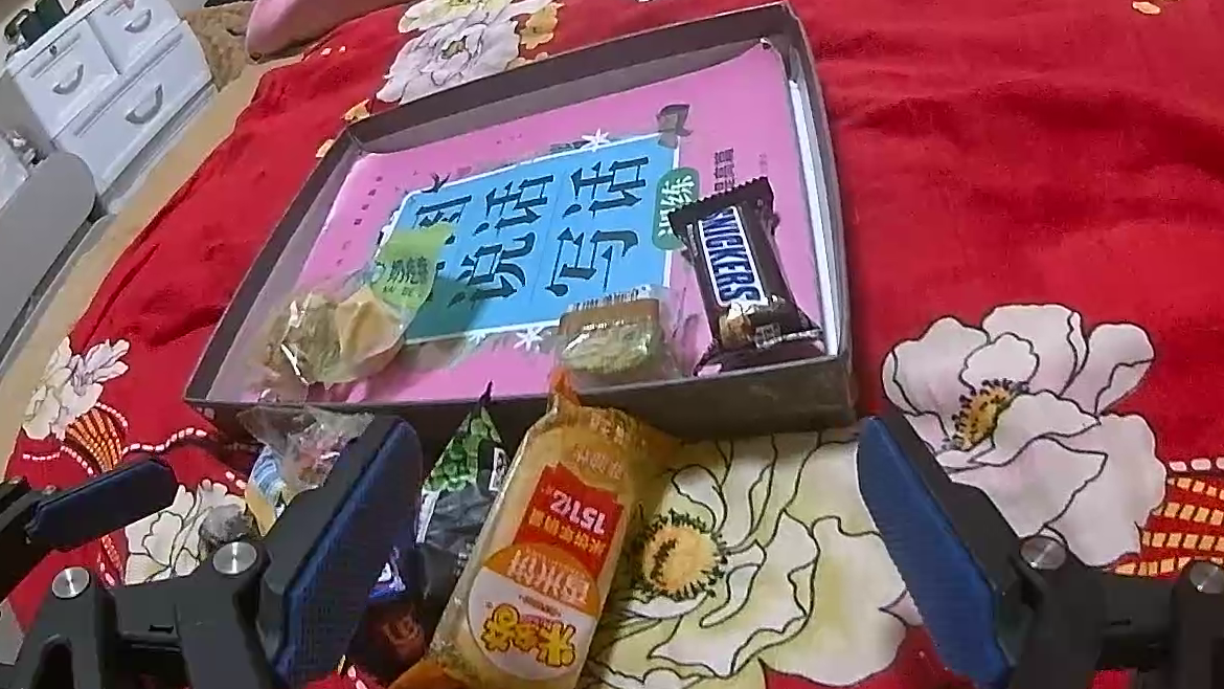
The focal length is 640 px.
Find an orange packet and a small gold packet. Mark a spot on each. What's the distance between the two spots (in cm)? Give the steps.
Orange packet: at (542, 554), depth ≈ 15.0 cm
Small gold packet: at (614, 338), depth ≈ 20.3 cm
Offset across the image ≈ 5.2 cm
Depth offset = 20.3 - 15.0 = 5.3 cm
Distance = √(offset across the image² + depth offset²) = √(5.2² + 5.3²) = 7.4 cm
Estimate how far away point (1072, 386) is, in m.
0.15
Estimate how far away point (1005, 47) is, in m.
0.27
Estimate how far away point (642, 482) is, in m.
0.18
